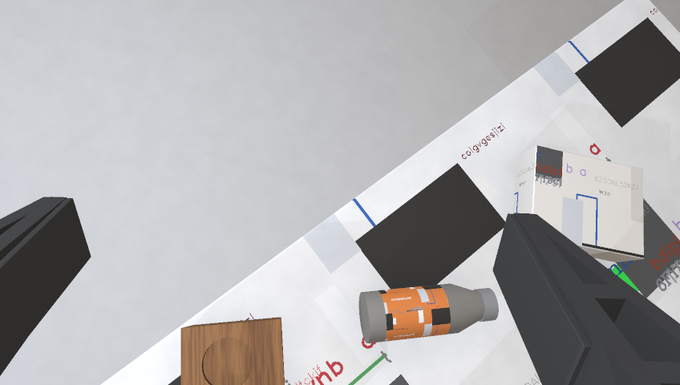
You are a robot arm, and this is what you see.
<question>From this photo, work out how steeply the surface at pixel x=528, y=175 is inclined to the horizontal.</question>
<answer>90 degrees</answer>
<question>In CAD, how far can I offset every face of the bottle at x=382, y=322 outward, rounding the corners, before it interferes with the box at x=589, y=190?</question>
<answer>63 millimetres</answer>
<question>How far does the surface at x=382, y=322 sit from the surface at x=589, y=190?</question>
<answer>251 millimetres</answer>
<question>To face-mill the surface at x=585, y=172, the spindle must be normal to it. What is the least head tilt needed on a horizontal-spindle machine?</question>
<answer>90 degrees</answer>
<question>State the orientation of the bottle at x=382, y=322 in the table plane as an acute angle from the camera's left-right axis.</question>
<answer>6 degrees</answer>
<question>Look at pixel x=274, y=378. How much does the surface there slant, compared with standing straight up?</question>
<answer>90 degrees</answer>
